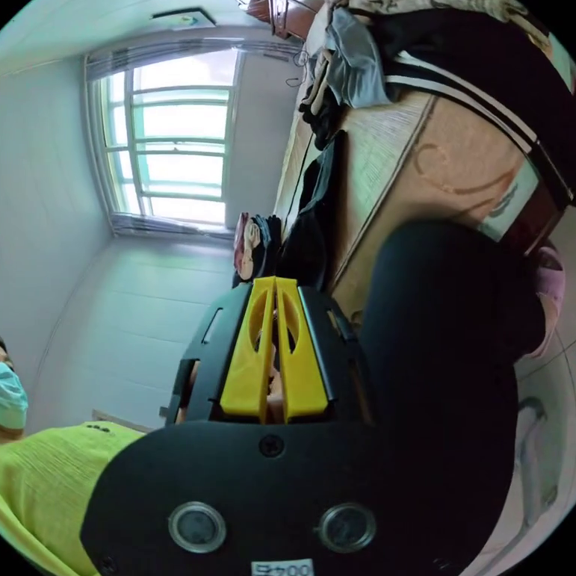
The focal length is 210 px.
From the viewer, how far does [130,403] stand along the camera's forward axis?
1.725m

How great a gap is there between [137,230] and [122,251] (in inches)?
17.37

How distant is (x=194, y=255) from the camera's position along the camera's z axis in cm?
304.5

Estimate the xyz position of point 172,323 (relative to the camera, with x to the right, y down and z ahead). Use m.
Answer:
(-1.456, 0.448, 2.379)

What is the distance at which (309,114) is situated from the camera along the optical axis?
23.22 inches

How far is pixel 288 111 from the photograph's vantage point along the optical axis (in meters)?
1.800

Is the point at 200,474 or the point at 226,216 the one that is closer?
the point at 200,474

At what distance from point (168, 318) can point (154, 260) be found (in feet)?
3.596

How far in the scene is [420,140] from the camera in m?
0.200

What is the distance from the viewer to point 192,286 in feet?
8.978

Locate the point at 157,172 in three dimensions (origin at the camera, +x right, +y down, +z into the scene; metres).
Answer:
(-1.866, -1.686, 2.412)

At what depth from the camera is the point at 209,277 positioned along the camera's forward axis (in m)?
2.865

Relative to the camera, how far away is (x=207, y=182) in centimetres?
260.6

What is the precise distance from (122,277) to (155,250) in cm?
68.0

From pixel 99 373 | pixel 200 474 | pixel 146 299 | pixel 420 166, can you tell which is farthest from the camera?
pixel 146 299

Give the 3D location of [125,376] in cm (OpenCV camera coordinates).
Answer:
(-188.7, 103.6, 187.3)

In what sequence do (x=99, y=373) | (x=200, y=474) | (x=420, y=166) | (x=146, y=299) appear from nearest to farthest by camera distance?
(x=200, y=474) → (x=420, y=166) → (x=99, y=373) → (x=146, y=299)

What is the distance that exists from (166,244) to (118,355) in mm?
1900

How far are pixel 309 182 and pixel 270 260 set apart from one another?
2.659 ft

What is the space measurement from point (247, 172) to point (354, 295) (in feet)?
8.307

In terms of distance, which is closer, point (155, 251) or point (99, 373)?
point (99, 373)

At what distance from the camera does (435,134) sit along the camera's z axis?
0.184m

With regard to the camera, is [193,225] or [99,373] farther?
[193,225]
